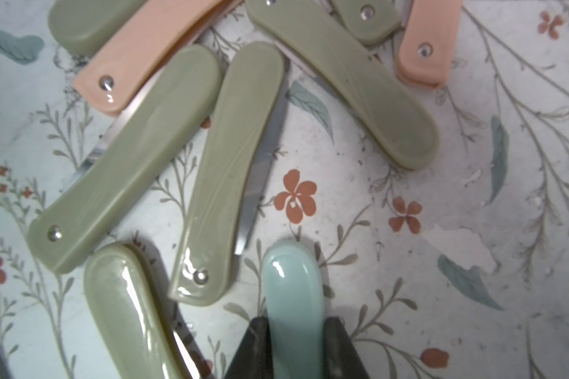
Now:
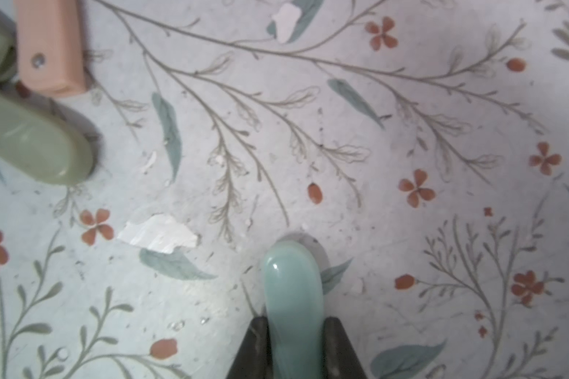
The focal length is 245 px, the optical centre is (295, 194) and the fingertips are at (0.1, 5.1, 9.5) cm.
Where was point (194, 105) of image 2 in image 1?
[528, 142]
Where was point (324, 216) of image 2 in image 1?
out of view
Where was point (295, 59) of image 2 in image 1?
out of view
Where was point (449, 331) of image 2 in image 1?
out of view
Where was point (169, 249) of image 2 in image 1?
[467, 265]
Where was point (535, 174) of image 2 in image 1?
out of view
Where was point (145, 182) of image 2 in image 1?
[463, 193]
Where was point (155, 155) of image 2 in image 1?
[479, 173]
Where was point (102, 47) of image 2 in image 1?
[459, 56]
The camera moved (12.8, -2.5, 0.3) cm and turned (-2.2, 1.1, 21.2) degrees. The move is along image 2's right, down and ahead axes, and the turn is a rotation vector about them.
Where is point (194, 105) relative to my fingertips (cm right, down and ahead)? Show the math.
In image 1: (528, 142)
Lens distortion: small
Without the rotation = (528, 142) rotated by (2.2, -1.1, -21.2) degrees = (487, 53)
Shift in x = 487 - 194 = 293 px
Pixels from centre = 487 - 295 = 192 px
Depth = (focal length * move right - pixels from centre * move ahead) / shift = (245 * 12.8 - 192 * 0.3) / 293 = (3136 - 57.6) / 293 = 3078.4 / 293 = 10.5 cm
Right of the camera ~ -4.3 cm
Down from the camera ~ -3.5 cm
Offset = (right, down, depth) - fingertips = (-4.3, -3.5, 10.5) - (0.1, 5.1, 9.5) = (-4.4, -8.6, 1.0) cm
Between the fingers? no
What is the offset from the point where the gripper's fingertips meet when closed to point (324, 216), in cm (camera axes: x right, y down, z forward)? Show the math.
In image 1: out of view, so can't triangulate
Depth ~ 10.3 cm
Right of the camera = (x - centre x) * depth / focal length = (324 - 295) * 10.3 / 245 = 1.2 cm
Down from the camera = (y - centre y) * depth / focal length = (216 - 194) * 10.3 / 245 = 0.9 cm
Offset = (right, down, depth) - fingertips = (1.2, 0.9, 10.3) - (0.1, 5.1, 9.5) = (1.1, -4.2, 0.8) cm
Between the fingers? no
